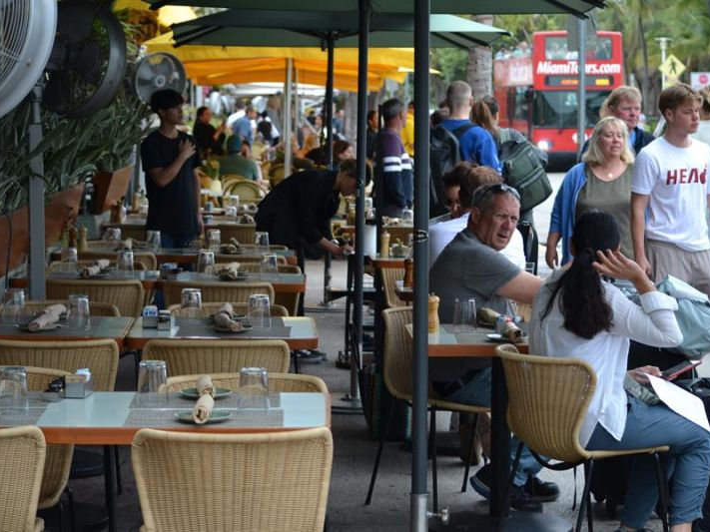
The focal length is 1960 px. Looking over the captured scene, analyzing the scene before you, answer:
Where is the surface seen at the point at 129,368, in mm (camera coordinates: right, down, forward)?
(-1675, 763, 14563)

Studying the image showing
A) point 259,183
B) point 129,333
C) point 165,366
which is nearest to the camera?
point 165,366

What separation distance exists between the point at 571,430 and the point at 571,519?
1564 mm

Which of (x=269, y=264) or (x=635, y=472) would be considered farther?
(x=269, y=264)

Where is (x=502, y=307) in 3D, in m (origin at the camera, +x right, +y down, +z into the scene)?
(0.73, 0.21, 9.70)

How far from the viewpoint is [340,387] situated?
45.0ft

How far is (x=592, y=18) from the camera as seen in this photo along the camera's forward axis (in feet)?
48.3

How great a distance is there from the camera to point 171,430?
6.26 metres

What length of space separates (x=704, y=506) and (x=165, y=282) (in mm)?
4065

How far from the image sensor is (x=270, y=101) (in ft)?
233

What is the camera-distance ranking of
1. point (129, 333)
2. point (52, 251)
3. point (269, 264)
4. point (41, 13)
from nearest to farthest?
point (41, 13) → point (129, 333) → point (269, 264) → point (52, 251)

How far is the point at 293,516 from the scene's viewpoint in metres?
6.17

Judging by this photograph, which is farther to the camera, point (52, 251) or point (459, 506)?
point (52, 251)

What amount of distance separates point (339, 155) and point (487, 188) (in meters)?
14.6

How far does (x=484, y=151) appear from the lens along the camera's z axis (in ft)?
51.1

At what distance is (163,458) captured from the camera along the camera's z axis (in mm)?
6014

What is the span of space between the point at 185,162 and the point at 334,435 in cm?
456

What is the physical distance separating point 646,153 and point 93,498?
13.9 ft

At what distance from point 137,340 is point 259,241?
18.7 ft

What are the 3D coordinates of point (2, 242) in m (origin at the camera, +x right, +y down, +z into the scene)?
(-2.35, -0.16, 13.08)

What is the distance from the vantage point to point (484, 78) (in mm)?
28318

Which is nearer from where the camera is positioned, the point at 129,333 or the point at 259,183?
the point at 129,333

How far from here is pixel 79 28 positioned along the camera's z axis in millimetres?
10776
